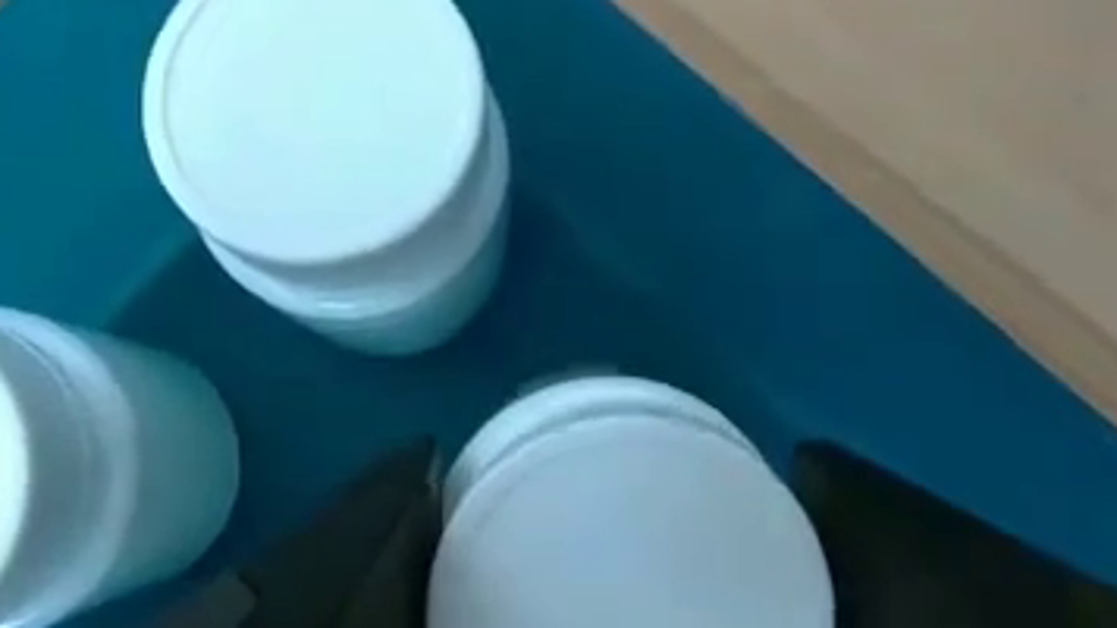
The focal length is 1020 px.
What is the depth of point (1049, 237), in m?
0.178
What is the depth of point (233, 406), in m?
0.169
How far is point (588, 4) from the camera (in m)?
0.114
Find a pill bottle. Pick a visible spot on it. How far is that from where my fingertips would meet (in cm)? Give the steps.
Where the fingertips would meet: pixel (621, 482), depth ≈ 11.0 cm
Pill bottle: pixel (635, 601), depth ≈ 8.5 cm
Forward = object depth - fingertip depth = 8.5 - 11.0 = -2.5 cm
Right of the fingertips ≈ -0.1 cm
Down from the fingertips ≈ 0.6 cm
Total distance = sqrt(forward^2 + right^2 + down^2) = sqrt((-2.5)^2 + (-0.1)^2 + 0.6^2) = 2.6 cm
